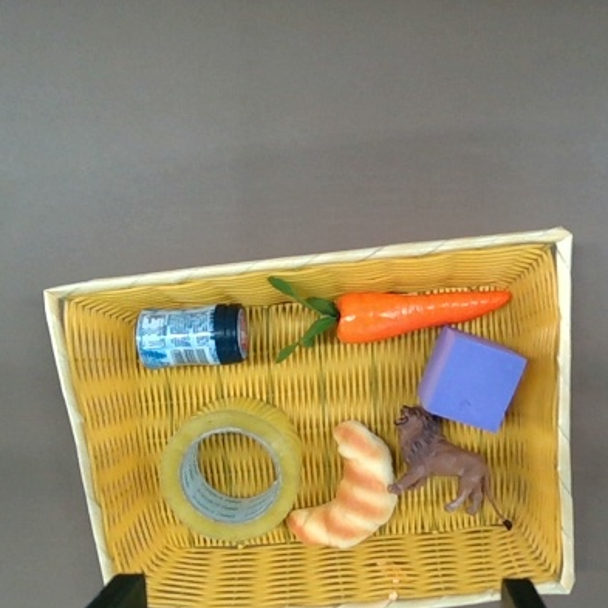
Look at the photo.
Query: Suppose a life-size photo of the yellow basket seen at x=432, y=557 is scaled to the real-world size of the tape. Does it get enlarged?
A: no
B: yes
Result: A
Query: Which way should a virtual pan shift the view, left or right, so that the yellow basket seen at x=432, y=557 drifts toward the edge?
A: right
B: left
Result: B
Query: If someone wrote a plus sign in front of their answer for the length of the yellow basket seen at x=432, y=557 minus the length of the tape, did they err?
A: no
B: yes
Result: A
